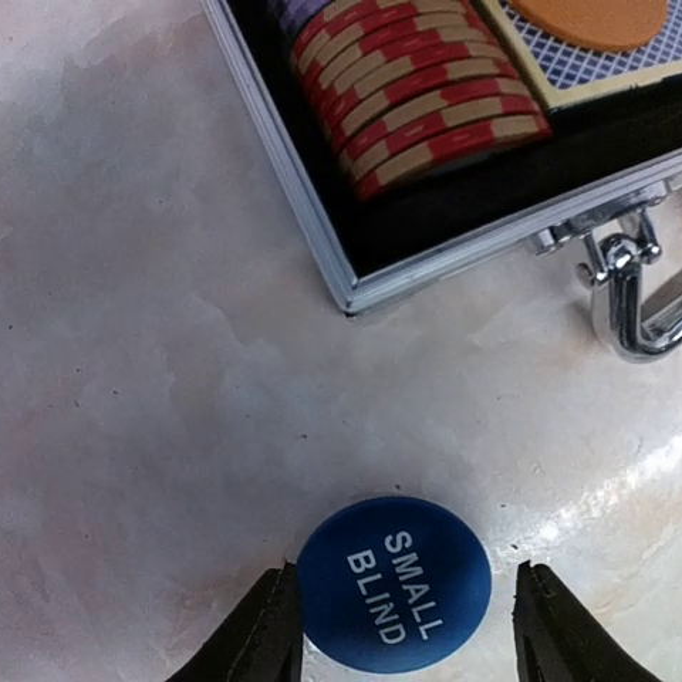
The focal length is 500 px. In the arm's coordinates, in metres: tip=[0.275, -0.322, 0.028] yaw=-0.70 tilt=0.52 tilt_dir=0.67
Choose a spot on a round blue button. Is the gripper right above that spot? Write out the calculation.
Round blue button: at (394, 571)
Where the gripper would land: (400, 567)
Gap right in the picture ≈ -0.002 m
Gap up in the picture ≈ -0.001 m
Picture right, in the arm's axes = (cos(yaw), sin(yaw)) = (cos(-0.70), sin(-0.70)) = (0.765, -0.644)
Picture up, in the arm's axes = (-sin(yaw), cos(yaw)) = (0.644, 0.765)
Move = gap right × picture right + gap up × picture up = -0.002 × (0.765, -0.644) + (-0.001) × (0.644, 0.765) = (-0.002, 0.001) m
New position = tip + move = (0.275, -0.322) + (-0.002, 0.001) = (0.273, -0.321) m
Length of the move = √((-0.002)² + 0.001²) = 0.002 m
Lined up (within 0.02 m)? 0.002 < 0.02, so yes
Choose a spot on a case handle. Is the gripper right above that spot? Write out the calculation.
Case handle: at (641, 334)
Where the gripper would land: (400, 567)
Gap right in the picture ≈ 0.056 m
Gap up in the picture ≈ 0.052 m
Picture right, in the arm's axes = (cos(yaw), sin(yaw)) = (cos(-0.70), sin(-0.70)) = (0.765, -0.644)
Picture up, in the arm's axes = (-sin(yaw), cos(yaw)) = (0.644, 0.765)
Move = gap right × picture right + gap up × picture up = 0.056 × (0.765, -0.644) + 0.052 × (0.644, 0.765) = (0.076, 0.004) m
New position = tip + move = (0.275, -0.322) + (0.076, 0.004) = (0.351, -0.318) m
Length of the move = √(0.076² + 0.004²) = 0.076 m
Lined up (within 0.02 m)? 0.076 ≥ 0.02, so no
